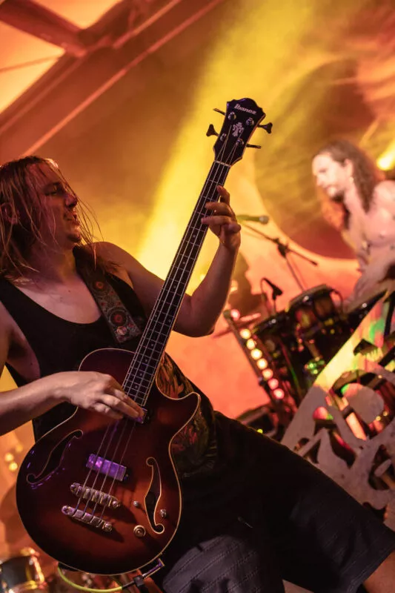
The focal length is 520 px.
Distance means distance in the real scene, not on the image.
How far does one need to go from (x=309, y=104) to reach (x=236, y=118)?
144 inches

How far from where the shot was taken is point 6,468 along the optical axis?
4.41 m

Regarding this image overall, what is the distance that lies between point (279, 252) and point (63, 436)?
4.25 meters

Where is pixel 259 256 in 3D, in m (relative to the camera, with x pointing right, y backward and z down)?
(0.67, -5.55, -0.43)

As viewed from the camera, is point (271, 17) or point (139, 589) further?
point (271, 17)

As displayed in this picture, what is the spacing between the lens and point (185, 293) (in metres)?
1.82

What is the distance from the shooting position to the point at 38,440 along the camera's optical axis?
4.80ft

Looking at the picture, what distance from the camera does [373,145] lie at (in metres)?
4.94

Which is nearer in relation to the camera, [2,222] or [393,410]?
[2,222]

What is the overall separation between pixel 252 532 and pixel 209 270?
2.70 feet

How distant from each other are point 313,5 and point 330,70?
1.93 ft

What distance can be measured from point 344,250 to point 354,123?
123 centimetres

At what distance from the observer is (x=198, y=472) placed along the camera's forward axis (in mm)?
1537

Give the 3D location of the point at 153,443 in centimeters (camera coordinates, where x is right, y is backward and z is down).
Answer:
(-12, -143, 41)

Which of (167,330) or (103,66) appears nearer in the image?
(167,330)

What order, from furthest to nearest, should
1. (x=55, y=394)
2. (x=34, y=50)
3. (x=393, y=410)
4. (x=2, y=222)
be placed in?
1. (x=34, y=50)
2. (x=393, y=410)
3. (x=2, y=222)
4. (x=55, y=394)

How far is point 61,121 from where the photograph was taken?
522 cm

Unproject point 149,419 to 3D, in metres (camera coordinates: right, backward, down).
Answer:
(-0.14, -1.45, 0.35)

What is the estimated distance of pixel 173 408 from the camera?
1.47 meters

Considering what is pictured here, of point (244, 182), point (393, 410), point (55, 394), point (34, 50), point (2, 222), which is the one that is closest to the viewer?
point (55, 394)

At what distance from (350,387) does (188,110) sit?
3.17 metres

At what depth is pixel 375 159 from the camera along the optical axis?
492 cm

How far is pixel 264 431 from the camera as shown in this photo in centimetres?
498
